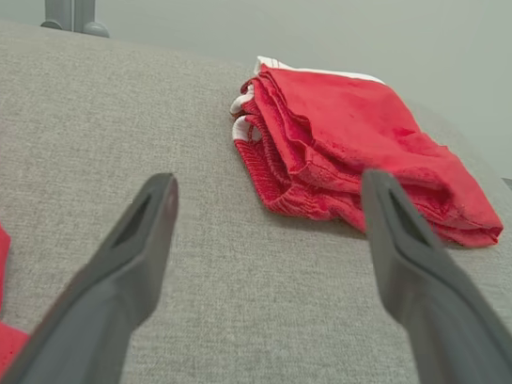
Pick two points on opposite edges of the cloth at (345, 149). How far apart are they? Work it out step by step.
Real size ≈ 14.8 cm
Endpoints: (233, 130), (466, 170)
Size in the image = √((466 - 233)² + (170 - 130)²) = 236 px
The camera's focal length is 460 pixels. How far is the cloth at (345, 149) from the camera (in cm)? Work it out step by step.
Depth = focal length × real size / size in the image = 460 × 14.8 / 236 = 28.8 cm
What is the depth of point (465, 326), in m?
0.07
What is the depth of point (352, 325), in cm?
22.4
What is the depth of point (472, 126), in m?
0.91
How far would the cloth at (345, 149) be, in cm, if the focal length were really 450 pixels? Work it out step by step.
Depth = focal length × real size / size in the image = 450 × 14.8 / 236 = 28.2 cm
